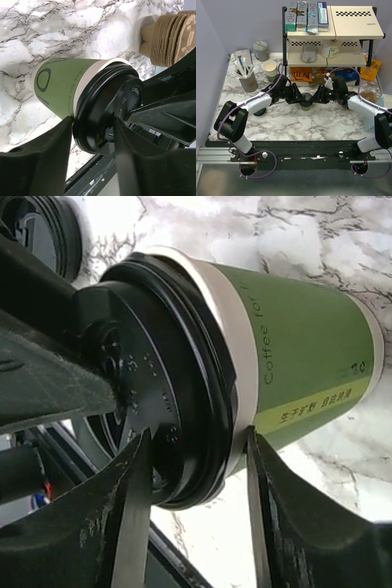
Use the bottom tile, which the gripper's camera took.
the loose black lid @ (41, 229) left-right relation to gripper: Left
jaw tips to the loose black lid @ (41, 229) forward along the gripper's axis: 0.273m
